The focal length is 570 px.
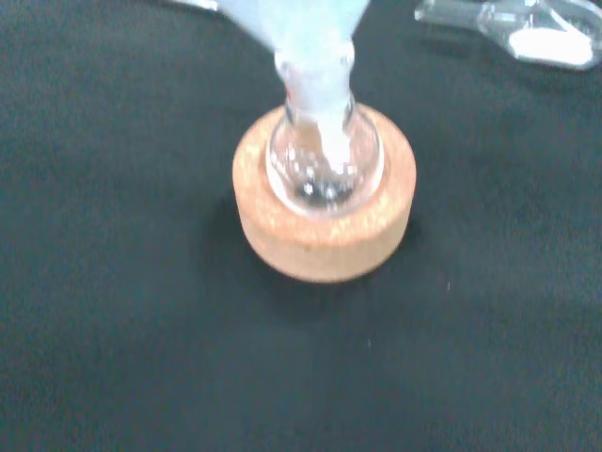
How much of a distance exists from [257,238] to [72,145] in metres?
0.118

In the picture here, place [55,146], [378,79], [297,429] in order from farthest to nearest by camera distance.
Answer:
[378,79] → [55,146] → [297,429]

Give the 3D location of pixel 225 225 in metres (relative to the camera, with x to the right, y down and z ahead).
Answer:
(-0.036, -0.001, 0.265)

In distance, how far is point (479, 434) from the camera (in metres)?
0.215

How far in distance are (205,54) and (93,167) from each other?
0.093 metres

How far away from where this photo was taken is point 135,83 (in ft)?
1.033

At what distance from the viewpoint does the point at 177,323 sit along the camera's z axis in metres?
0.240

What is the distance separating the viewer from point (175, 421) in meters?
0.219

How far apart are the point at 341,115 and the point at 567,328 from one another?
127 mm

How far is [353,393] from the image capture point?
0.223 meters

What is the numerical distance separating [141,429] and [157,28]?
22.8cm

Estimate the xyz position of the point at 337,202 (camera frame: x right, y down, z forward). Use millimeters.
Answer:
(13, -10, 230)

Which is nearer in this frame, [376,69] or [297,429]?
[297,429]

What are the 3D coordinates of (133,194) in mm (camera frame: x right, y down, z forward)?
(-81, -15, 275)

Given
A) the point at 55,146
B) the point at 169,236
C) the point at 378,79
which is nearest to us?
the point at 169,236

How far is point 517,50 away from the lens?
0.320 metres

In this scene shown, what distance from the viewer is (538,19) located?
0.314 metres

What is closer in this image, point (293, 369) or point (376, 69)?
point (293, 369)

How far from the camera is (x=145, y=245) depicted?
260 millimetres

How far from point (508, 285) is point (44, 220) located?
0.689ft

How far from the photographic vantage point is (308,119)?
0.707 feet

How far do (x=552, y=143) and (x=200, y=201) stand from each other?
176 millimetres
